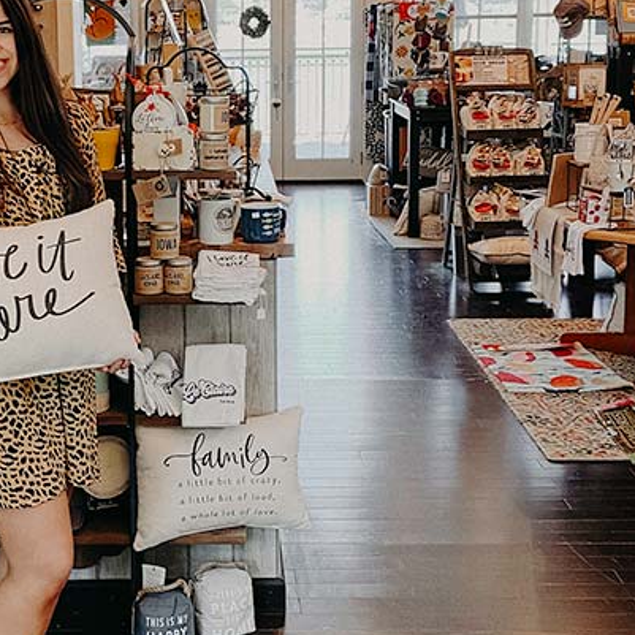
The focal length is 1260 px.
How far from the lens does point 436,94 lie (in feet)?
27.2

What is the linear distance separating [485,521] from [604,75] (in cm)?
428

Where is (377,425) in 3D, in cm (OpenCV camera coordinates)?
(22, 41, 484)

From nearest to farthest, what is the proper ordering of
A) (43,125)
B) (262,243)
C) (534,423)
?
(43,125) → (262,243) → (534,423)

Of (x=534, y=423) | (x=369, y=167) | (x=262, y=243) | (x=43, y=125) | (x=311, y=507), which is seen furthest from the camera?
(x=369, y=167)

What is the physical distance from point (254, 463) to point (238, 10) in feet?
27.8

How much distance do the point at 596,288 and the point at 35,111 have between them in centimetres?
547

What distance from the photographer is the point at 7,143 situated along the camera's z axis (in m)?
2.34

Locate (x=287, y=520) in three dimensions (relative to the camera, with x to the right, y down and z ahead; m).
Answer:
(-0.08, 0.50, 3.16)

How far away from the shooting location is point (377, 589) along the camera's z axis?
3476 millimetres

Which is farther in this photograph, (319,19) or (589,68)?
(319,19)

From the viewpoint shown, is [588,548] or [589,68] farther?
[589,68]

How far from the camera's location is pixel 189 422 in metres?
3.06

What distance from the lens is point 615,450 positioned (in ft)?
15.1

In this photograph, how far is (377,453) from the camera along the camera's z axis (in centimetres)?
454

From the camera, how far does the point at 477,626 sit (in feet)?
10.8

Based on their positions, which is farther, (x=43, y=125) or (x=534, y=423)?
(x=534, y=423)

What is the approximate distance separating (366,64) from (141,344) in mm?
8145

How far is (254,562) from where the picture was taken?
3395mm

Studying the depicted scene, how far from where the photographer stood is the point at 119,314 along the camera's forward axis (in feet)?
7.73

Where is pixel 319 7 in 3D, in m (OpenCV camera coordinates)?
(0.02, -2.76, 11.12)

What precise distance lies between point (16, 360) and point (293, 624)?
4.42ft

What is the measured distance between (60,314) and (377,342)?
3.87 meters
